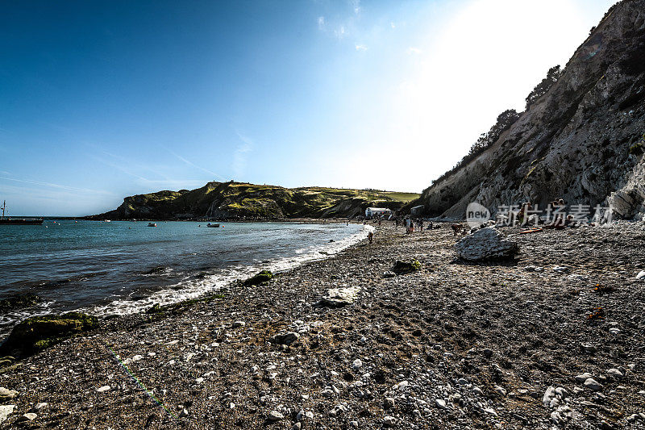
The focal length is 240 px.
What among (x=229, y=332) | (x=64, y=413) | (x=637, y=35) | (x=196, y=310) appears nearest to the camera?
(x=64, y=413)

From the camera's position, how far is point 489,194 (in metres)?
55.2

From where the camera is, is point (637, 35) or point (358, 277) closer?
point (358, 277)

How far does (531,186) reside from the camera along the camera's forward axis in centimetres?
4259

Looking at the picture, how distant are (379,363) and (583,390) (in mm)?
4264

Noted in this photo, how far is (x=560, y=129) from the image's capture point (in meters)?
47.8

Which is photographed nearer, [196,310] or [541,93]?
[196,310]

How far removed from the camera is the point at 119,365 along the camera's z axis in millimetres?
7562

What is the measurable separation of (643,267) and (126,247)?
5511cm

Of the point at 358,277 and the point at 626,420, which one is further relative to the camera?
the point at 358,277

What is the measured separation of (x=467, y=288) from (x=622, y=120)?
141ft

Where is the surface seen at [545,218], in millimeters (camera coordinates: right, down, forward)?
(31306, 453, 33938)

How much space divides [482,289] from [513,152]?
6381 centimetres

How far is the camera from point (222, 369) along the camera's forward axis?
6.99 meters

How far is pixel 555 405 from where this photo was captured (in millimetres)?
4797

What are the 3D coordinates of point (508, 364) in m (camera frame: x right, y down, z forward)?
(4.80, 3.86, 6.25)

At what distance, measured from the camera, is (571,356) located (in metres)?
6.24

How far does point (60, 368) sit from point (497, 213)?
62.6 meters

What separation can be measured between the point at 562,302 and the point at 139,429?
13283 millimetres

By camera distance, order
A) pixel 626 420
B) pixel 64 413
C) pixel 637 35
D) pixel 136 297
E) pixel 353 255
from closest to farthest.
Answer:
pixel 626 420 → pixel 64 413 → pixel 136 297 → pixel 353 255 → pixel 637 35

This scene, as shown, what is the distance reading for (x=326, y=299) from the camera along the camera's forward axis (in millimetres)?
11617

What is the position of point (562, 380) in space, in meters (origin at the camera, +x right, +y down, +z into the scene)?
(5.42, 3.74, 5.46)

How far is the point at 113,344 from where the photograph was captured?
9.15 metres
